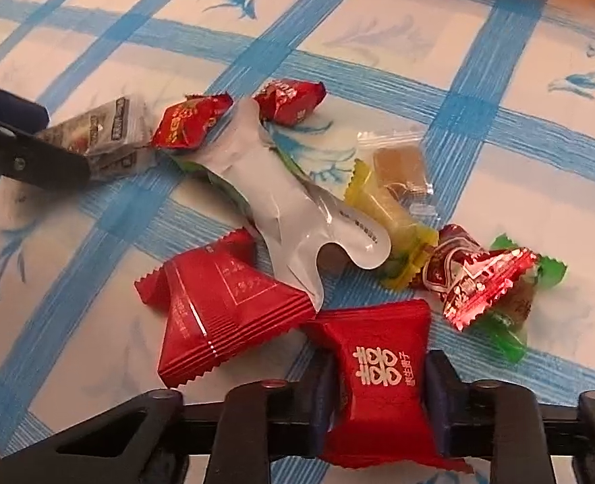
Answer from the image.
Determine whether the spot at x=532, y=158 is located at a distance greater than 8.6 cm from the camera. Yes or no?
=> yes
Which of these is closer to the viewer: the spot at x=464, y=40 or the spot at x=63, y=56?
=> the spot at x=464, y=40
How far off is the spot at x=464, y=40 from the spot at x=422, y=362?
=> roughly 20.0 cm
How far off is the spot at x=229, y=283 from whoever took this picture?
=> roughly 15.7 cm
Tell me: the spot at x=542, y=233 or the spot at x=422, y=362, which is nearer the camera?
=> the spot at x=422, y=362
